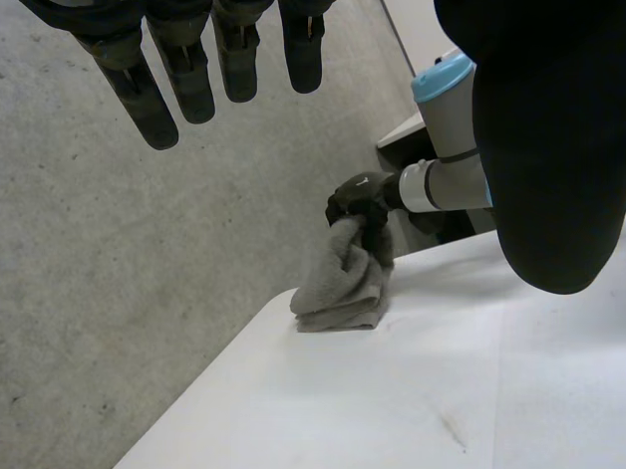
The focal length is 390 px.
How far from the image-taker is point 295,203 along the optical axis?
112.7cm

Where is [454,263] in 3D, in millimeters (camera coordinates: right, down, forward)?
(224, 46, 620)

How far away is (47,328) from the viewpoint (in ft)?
1.843

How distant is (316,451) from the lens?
39.1cm

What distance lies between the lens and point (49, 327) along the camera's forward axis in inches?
22.21

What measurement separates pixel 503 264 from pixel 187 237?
1.916 feet

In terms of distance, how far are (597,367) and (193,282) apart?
66.1 cm

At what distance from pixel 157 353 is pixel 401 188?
497mm

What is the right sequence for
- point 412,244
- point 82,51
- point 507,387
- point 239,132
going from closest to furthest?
point 507,387, point 82,51, point 239,132, point 412,244

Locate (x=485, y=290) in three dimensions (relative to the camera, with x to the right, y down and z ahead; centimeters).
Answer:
(22.5, 7.3, 50.7)

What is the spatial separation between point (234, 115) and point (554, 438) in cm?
95.5

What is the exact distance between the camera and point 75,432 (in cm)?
55.1

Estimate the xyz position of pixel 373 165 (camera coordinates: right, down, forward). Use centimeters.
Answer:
(25.1, -28.6, 162.8)

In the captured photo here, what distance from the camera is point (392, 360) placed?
1.534 feet

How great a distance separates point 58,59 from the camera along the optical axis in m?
0.689

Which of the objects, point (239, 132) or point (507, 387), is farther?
point (239, 132)

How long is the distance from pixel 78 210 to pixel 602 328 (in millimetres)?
726

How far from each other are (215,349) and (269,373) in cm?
22.3

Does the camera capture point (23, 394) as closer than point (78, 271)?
Yes

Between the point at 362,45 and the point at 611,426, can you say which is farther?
the point at 362,45

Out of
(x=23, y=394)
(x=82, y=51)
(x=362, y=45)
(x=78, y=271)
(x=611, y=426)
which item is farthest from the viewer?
(x=362, y=45)

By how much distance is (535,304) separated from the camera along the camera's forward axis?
1.422ft

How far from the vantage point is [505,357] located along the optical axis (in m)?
0.383
